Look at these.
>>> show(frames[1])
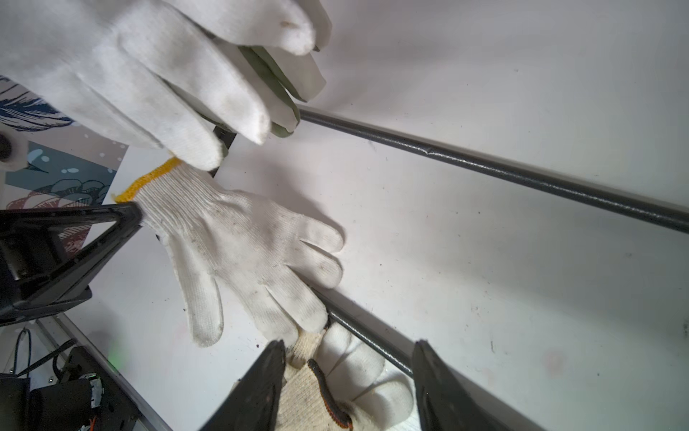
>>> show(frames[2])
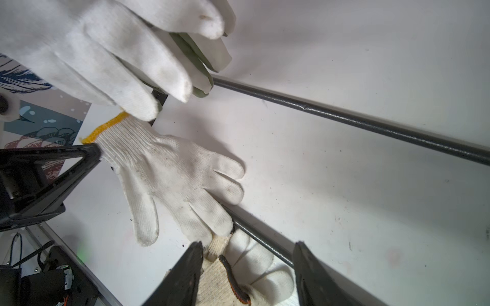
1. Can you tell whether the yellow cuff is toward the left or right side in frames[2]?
left
